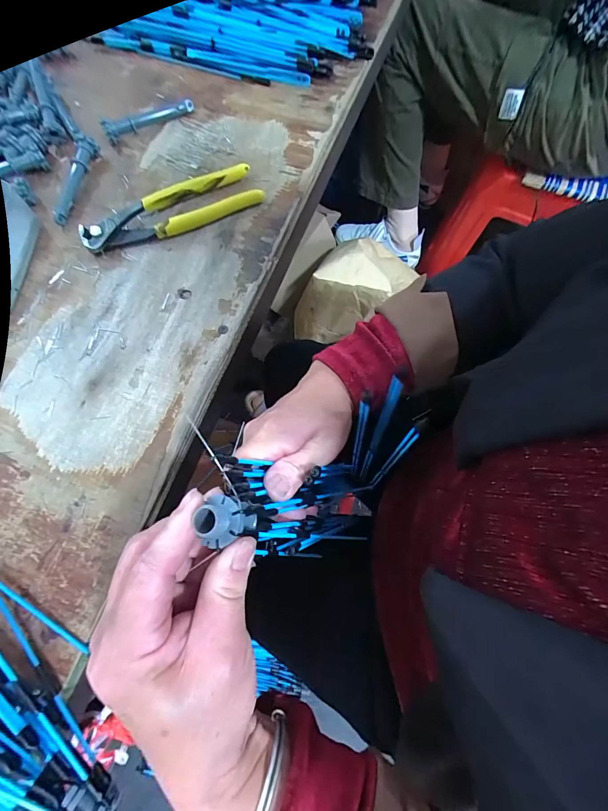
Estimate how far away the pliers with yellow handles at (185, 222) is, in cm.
32.7
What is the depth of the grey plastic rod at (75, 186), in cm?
33.0
